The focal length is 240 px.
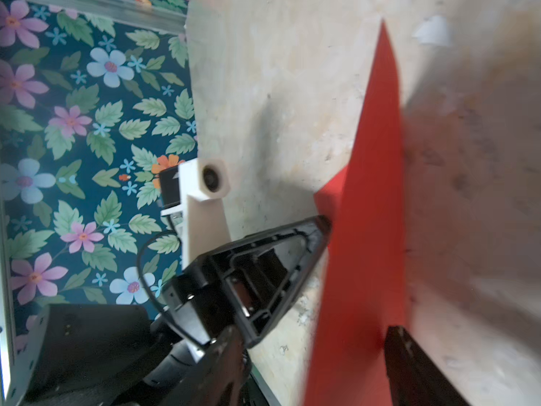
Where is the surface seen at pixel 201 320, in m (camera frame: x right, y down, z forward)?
(-0.042, 0.068, 0.162)

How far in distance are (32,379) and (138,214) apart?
0.55m

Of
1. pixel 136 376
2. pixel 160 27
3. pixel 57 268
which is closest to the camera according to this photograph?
pixel 136 376

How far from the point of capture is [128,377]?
192 millimetres

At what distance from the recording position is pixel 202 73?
533 mm

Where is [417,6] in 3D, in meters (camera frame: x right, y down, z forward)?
(0.067, -0.084, 0.102)

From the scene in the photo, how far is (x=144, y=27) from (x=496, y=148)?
0.84 metres

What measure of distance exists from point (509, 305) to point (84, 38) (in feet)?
2.83

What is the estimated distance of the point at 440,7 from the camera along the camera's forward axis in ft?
0.30

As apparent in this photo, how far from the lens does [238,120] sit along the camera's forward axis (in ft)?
1.14

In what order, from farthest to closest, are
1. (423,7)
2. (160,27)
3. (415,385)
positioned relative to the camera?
1. (160,27)
2. (423,7)
3. (415,385)

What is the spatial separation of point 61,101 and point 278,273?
68.9cm

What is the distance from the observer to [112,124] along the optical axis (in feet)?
2.16

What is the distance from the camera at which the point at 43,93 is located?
60.8 centimetres

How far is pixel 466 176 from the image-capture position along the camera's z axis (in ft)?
0.29

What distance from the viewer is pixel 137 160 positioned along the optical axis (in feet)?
2.22

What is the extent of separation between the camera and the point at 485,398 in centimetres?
9.0

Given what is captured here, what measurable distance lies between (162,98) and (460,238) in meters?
0.76

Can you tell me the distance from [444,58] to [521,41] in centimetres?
2.6

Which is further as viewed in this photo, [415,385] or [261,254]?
[261,254]

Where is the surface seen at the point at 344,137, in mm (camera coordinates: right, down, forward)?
(49, -40, 154)

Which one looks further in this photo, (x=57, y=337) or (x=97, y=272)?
(x=97, y=272)

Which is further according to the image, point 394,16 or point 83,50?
point 83,50
